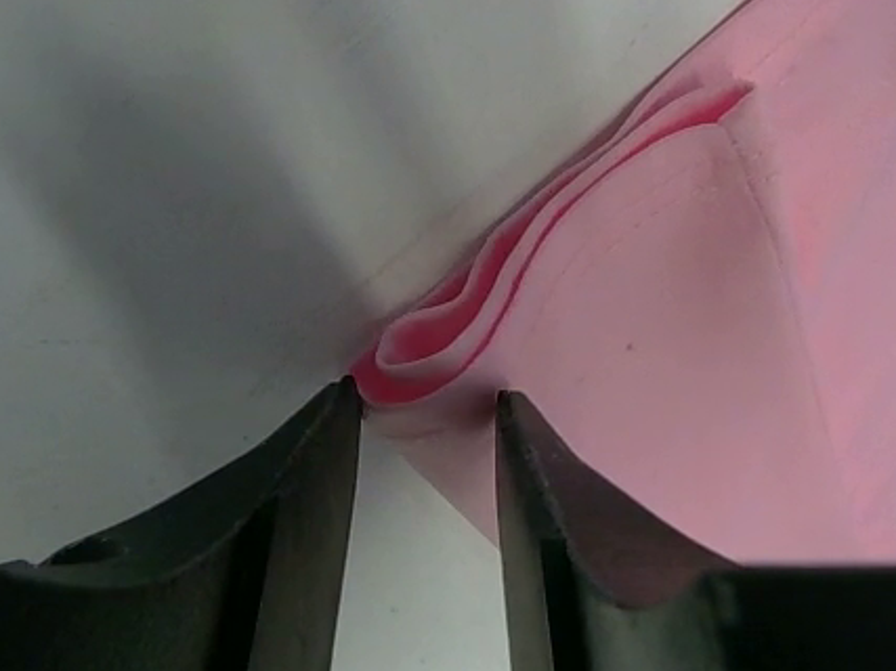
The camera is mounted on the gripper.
> How far away is the pink cloth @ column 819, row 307 from the hand's fingertips? A rough figure will do. Tell me briefly.
The pink cloth lies roughly 12 centimeters from the fingertips.
